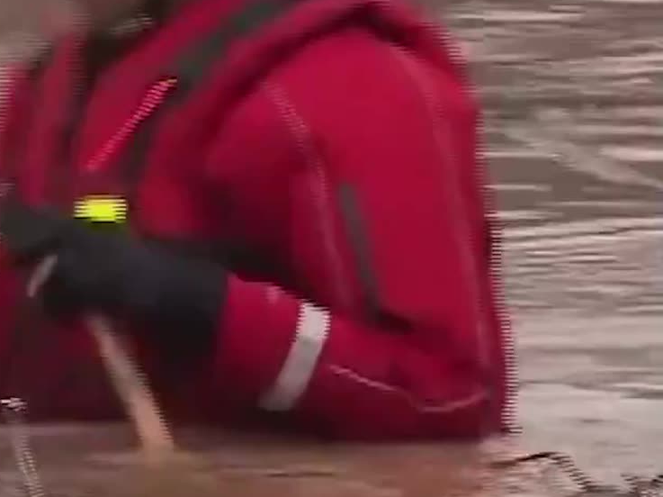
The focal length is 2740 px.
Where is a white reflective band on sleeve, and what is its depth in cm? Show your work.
Pixel: (300, 359)
Endpoints: (276, 411), (321, 308)
Size in the image = √((321 − 276)² + (411 − 308)²) = 112 px
True size ≈ 10.4 cm
Depth = focal length × true size ÷ size in the image = 2740 × 10.4 ÷ 112 = 254.4 cm
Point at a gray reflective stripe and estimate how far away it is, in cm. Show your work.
Pixel: (361, 248)
Endpoints: (344, 184), (376, 318)
Size in the image = √((376 − 344)² + (318 − 184)²) = 138 px
True size ≈ 13.0 cm
Depth = focal length × true size ÷ size in the image = 2740 × 13.0 ÷ 138 = 258.1 cm
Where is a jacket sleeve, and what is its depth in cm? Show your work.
Pixel: (363, 248)
Endpoints: (333, 37), (388, 435)
Size in the image = √((388 − 333)² + (435 − 37)²) = 402 px
True size ≈ 38.1 cm
Depth = focal length × true size ÷ size in the image = 2740 × 38.1 ÷ 402 = 259.7 cm
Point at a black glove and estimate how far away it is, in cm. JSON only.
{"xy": [116, 275], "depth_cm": 243.8}
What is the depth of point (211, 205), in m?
2.67
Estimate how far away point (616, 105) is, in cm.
359.3
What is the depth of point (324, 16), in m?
2.63
